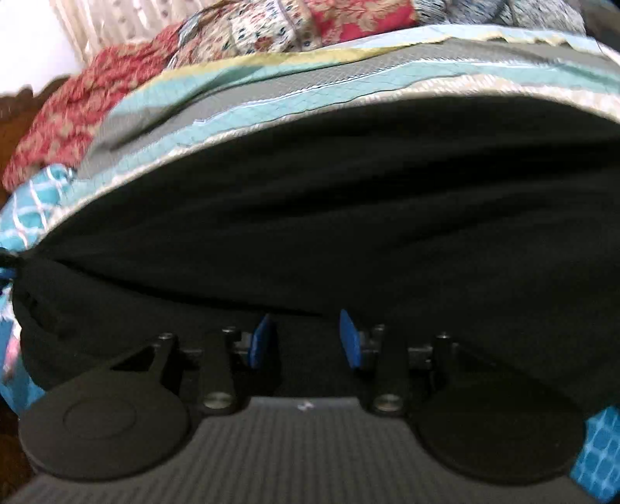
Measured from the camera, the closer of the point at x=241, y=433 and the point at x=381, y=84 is the point at x=241, y=433.
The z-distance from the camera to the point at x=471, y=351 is 3.0 inches.
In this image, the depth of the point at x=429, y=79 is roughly 10.5 inches.
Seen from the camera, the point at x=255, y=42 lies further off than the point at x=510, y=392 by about 16.6 inches.
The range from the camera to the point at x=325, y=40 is 18.2 inches.
